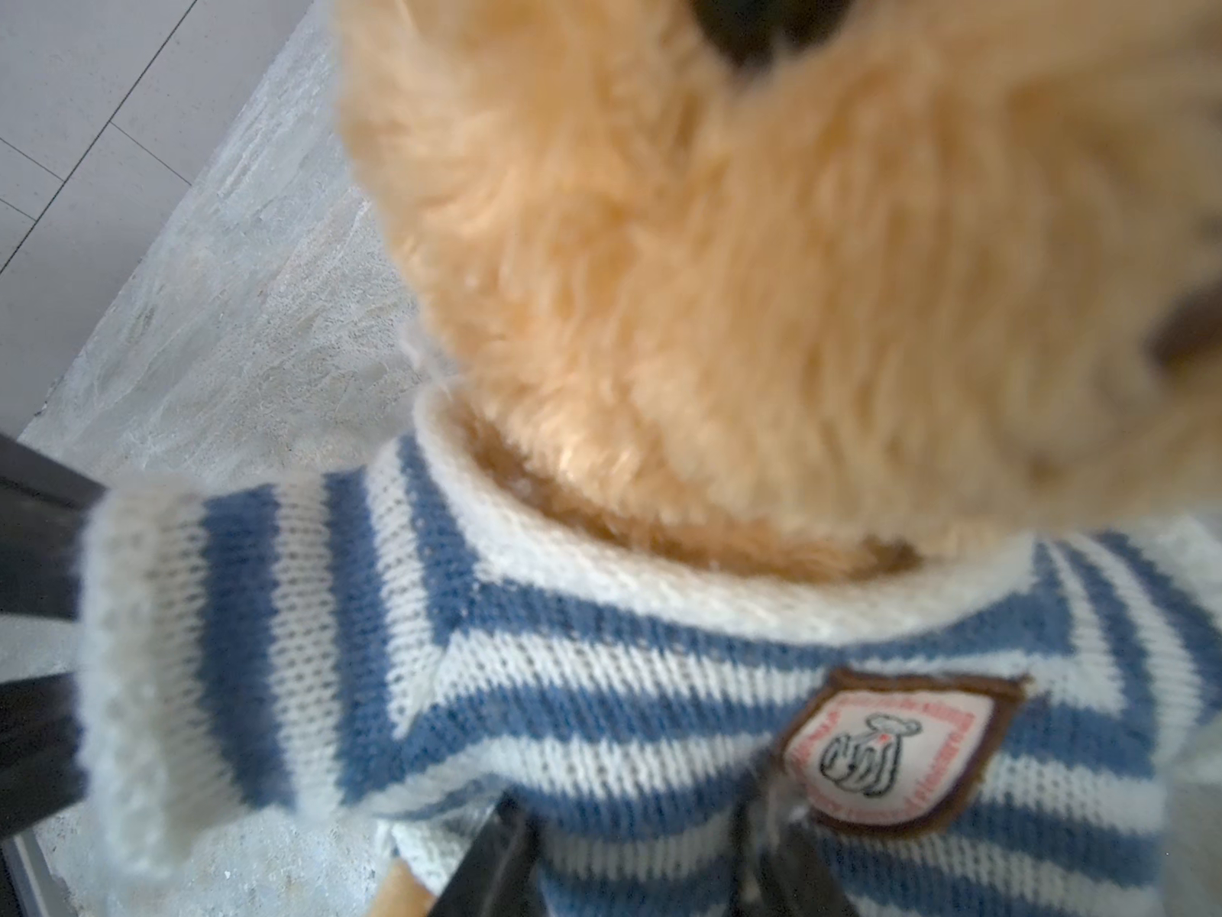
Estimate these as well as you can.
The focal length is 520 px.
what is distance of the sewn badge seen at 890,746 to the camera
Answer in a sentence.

The depth of the sewn badge seen at 890,746 is 8.2 cm.

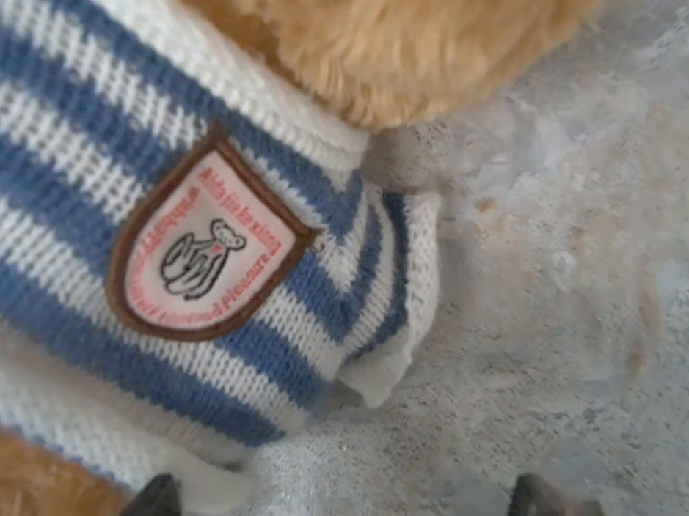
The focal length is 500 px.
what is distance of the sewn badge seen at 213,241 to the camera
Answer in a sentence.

The depth of the sewn badge seen at 213,241 is 10.3 cm.

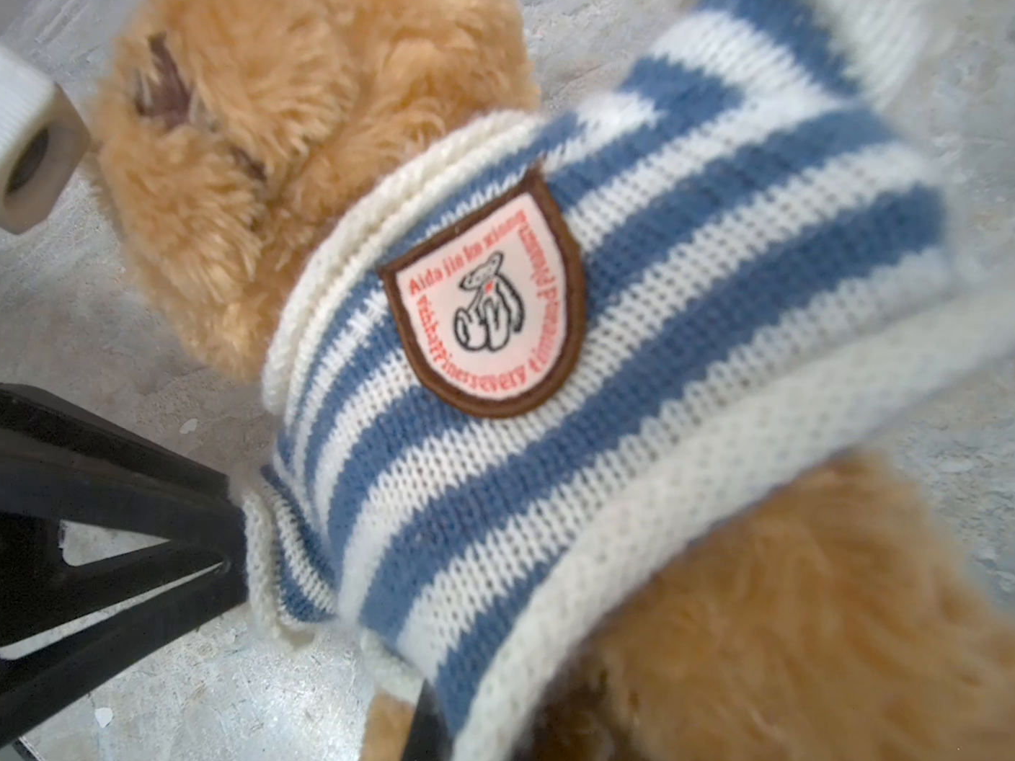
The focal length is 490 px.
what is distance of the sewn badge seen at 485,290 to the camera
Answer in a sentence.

The depth of the sewn badge seen at 485,290 is 7.6 cm.

